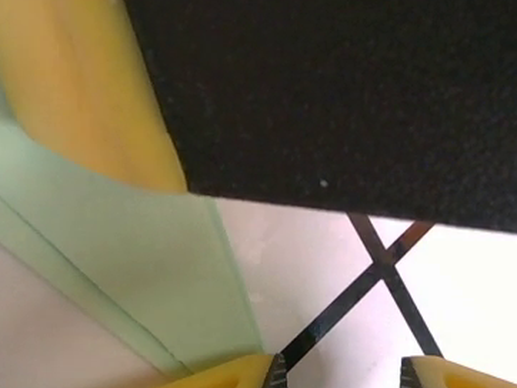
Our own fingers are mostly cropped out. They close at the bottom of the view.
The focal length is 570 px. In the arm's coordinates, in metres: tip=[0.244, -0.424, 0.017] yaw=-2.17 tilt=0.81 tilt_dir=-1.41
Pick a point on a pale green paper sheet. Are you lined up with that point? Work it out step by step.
Pale green paper sheet: pixel (142, 258)
Spot straight below the gripper: (309, 368)
Gap right in the image: about -0.031 m
Gap up in the image: about 0.020 m
Image right, in the arm's axes = (cos(yaw), sin(yaw)) = (cos(-2.17), sin(-2.17)) = (-0.564, -0.826)
Image up, in the arm's axes = (-sin(yaw), cos(yaw)) = (0.826, -0.564)
Move = gap right * image right + gap up * image up = -0.031 * (-0.564, -0.826) + 0.020 * (0.826, -0.564) = (0.034, 0.014) m
Goal = tip + move = (0.244, -0.424) + (0.034, 0.014) = (0.278, -0.410) m
Length of the move = sqrt(0.034^2 + 0.014^2) = 0.037 m
Lined up (within 0.02 m)? 0.037 >= 0.02, so no
